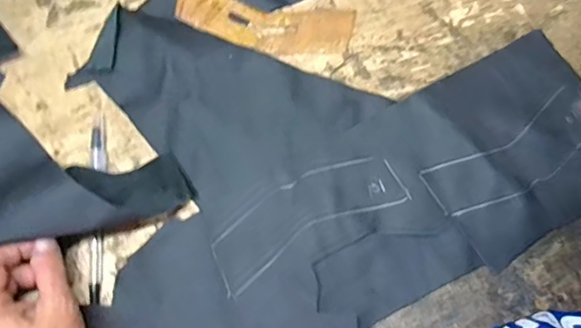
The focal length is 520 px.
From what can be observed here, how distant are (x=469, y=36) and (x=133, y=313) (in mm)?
337

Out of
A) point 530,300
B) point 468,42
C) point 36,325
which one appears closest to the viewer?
point 36,325

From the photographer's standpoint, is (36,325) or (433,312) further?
(433,312)

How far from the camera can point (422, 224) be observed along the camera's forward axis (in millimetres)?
382

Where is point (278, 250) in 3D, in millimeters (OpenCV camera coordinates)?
(-8, 63, 382)

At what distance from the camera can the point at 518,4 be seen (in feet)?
1.390

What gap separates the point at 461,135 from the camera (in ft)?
1.295

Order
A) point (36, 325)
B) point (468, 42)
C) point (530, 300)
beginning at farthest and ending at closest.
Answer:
point (468, 42), point (530, 300), point (36, 325)

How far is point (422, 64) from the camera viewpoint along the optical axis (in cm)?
41.7

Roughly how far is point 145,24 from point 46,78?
9.1cm

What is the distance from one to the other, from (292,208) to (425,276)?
11.0 centimetres

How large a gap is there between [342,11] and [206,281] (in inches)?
9.49

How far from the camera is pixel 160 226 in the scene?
15.50 inches

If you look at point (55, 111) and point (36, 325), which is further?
point (55, 111)

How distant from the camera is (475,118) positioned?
1.308 feet

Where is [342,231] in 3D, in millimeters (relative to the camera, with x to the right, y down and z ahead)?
(39, 49, 379)

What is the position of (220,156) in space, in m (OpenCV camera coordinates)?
(-0.054, -0.006, 0.406)

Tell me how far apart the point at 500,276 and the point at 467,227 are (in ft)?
0.136

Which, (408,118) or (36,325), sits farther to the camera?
(408,118)

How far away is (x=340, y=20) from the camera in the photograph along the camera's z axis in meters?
0.427

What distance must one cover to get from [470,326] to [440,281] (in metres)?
0.037

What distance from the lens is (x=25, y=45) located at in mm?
433

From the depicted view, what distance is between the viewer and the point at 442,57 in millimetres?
417
